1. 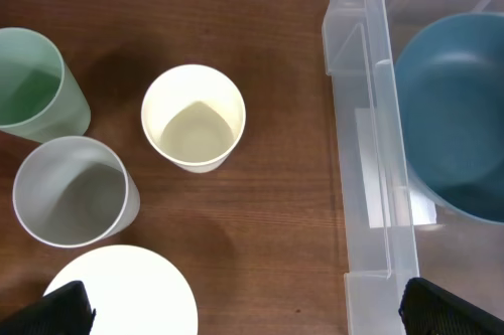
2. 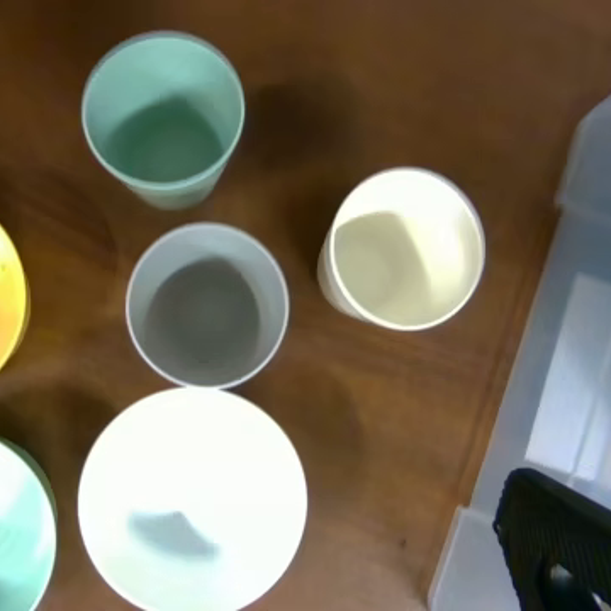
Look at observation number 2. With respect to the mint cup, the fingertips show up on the right side of the frame.
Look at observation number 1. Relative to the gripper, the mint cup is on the left.
